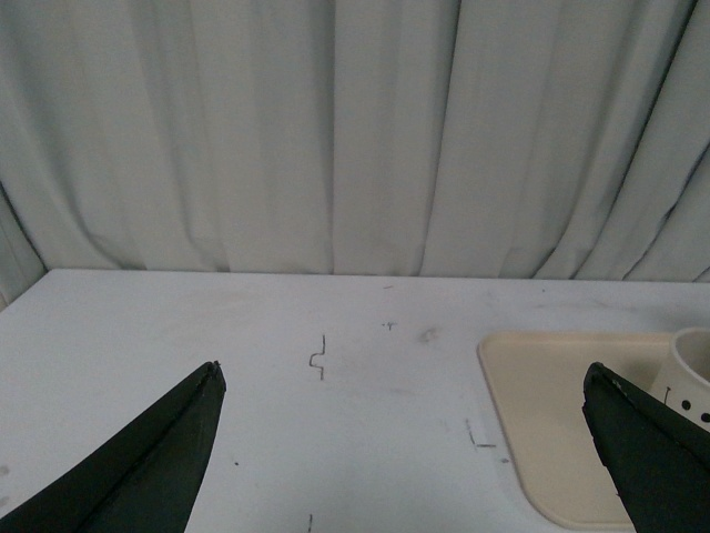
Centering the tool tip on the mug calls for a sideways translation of 0.253 metres to the right.
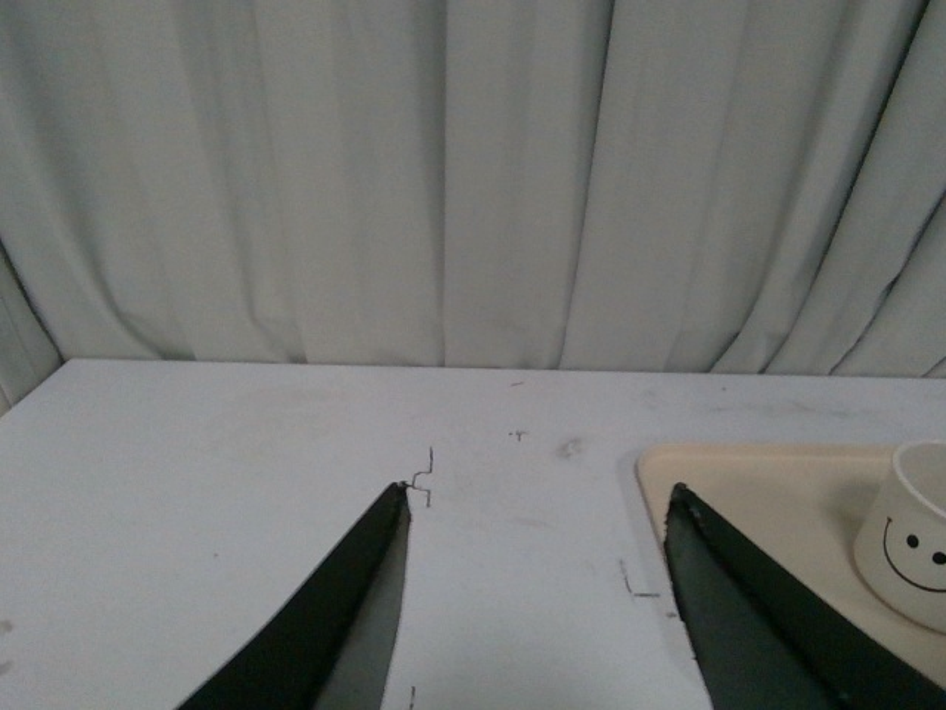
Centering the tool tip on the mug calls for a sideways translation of 0.254 metres to the right.
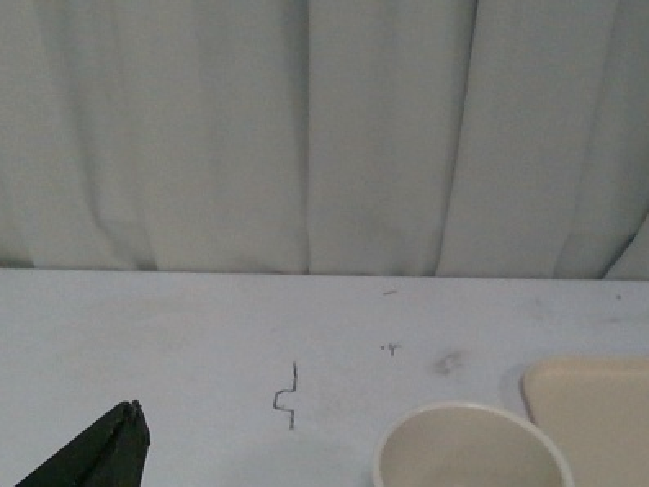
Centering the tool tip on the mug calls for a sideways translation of 0.068 metres to the right.
